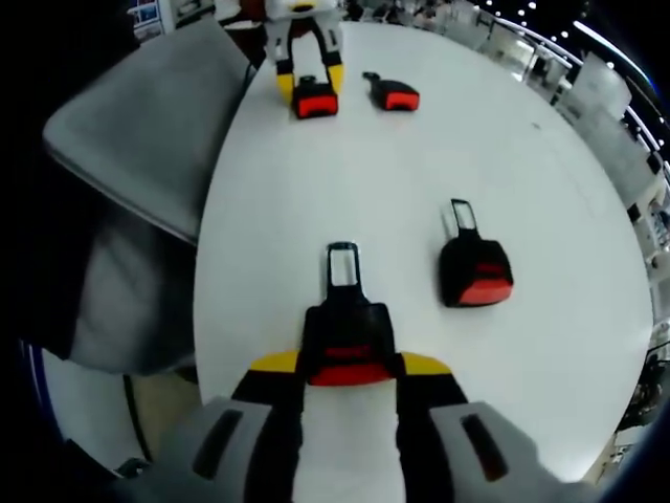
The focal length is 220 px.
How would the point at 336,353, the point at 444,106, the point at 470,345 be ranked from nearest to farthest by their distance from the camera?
the point at 336,353, the point at 470,345, the point at 444,106

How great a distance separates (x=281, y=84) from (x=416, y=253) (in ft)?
0.827

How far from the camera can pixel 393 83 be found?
226mm

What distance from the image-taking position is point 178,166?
165 millimetres

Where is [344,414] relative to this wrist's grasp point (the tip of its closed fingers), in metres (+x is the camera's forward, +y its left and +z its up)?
(-0.011, 0.002, -0.037)

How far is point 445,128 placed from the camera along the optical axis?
229 millimetres

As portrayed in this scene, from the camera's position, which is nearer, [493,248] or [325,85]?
[493,248]

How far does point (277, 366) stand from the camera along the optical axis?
0.088 meters

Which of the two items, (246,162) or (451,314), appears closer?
(451,314)

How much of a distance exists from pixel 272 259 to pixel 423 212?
12.5cm

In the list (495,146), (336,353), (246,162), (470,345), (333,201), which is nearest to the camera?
(336,353)

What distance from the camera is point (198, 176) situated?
19.3 cm

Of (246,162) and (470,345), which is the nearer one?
(470,345)

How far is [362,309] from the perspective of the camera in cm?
12.6

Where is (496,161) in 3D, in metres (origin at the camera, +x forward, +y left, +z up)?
(0.210, -0.195, 0.120)

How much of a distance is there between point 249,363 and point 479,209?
230 millimetres

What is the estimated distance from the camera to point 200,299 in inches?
5.53

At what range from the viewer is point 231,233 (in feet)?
0.533

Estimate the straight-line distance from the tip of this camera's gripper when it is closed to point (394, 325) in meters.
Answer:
0.037

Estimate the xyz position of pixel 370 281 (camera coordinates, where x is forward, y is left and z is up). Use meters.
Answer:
(0.149, -0.019, -0.017)

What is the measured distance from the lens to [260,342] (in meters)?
0.131

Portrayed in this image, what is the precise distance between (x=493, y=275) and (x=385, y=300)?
0.246 ft

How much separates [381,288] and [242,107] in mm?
313

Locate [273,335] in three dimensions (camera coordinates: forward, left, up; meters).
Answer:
(0.133, 0.044, -0.051)

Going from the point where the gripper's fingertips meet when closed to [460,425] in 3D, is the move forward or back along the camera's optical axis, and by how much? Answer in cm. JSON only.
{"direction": "back", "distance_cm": 8.1}

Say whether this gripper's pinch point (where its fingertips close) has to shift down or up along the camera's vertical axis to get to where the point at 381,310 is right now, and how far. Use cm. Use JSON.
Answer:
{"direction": "up", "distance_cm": 3.0}

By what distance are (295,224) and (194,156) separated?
160mm
